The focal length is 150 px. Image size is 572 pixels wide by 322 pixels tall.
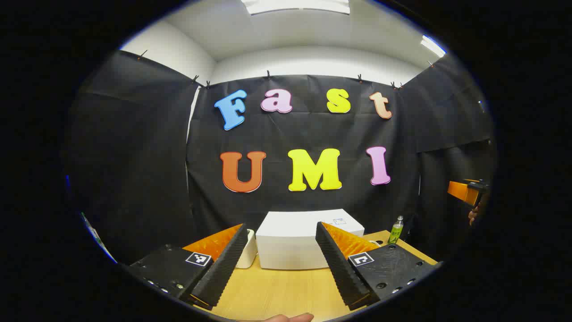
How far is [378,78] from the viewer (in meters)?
0.850

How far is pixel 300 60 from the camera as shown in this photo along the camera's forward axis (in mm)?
1038

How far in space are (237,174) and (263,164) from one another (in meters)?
0.182

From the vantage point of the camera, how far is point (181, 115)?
2.480 ft

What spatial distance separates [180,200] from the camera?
733 mm

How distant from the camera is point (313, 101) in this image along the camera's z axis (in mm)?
916

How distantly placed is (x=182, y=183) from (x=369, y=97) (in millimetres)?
1524

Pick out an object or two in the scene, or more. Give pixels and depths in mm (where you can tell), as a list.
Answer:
- white boxy microwave oven (309,239): 403 mm
- pale wooden tabletop (286,291)

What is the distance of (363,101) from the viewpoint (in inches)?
34.15

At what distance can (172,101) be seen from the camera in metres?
0.663

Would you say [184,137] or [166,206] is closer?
[166,206]

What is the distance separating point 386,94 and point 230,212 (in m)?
1.558

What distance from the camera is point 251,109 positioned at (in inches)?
36.20

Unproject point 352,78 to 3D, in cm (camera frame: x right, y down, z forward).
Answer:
(56.9, -81.3, 89.6)

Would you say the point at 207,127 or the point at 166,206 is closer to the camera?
the point at 166,206

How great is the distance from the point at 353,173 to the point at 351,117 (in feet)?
1.443

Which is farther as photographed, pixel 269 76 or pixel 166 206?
pixel 269 76

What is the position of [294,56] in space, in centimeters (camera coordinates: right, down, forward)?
(10.8, -128.4, 109.8)
